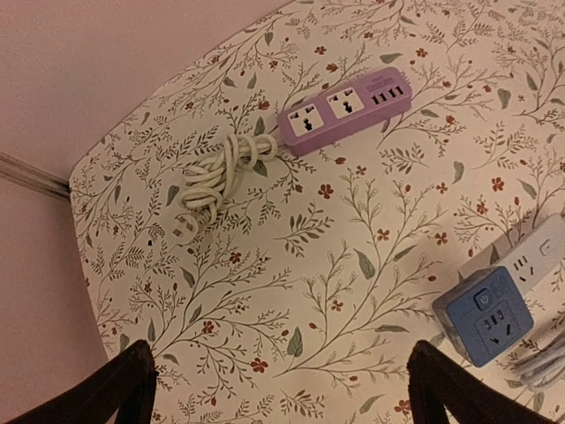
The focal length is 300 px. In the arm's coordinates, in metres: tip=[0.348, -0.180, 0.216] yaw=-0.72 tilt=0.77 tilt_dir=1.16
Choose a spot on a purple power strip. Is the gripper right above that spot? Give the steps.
Purple power strip: pixel (380, 96)
Spot straight below the gripper: (341, 317)
Error right in the image ≈ 0.060 m
Error up in the image ≈ 0.233 m
Image right, in the arm's axes = (cos(yaw), sin(yaw)) = (cos(-0.72), sin(-0.72)) = (0.752, -0.659)
Image up, in the arm's axes = (-sin(yaw), cos(yaw)) = (0.659, 0.752)
Move = error right × image right + error up × image up = 0.060 × (0.752, -0.659) + 0.233 × (0.659, 0.752) = (0.199, 0.136) m
Target = tip + move = (0.348, -0.180) + (0.199, 0.136) = (0.547, -0.044) m
Distance to move = √(0.199² + 0.136²) = 0.241 m
Lined up (within 0.02 m)? 0.241 ≥ 0.02, so no
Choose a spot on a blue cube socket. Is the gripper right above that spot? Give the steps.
Blue cube socket: pixel (483, 314)
Spot straight below the gripper: (341, 317)
Error right in the image ≈ 0.116 m
Error up in the image ≈ 0.001 m
Image right, in the arm's axes = (cos(yaw), sin(yaw)) = (cos(-0.72), sin(-0.72)) = (0.752, -0.659)
Image up, in the arm's axes = (-sin(yaw), cos(yaw)) = (0.659, 0.752)
Move = error right × image right + error up × image up = 0.116 × (0.752, -0.659) + 0.001 × (0.659, 0.752) = (0.088, -0.076) m
Target = tip + move = (0.348, -0.180) + (0.088, -0.076) = (0.436, -0.256) m
Distance to move = √(0.088² + (-0.076)²) = 0.116 m
Lined up (within 0.02 m)? 0.116 ≥ 0.02, so no
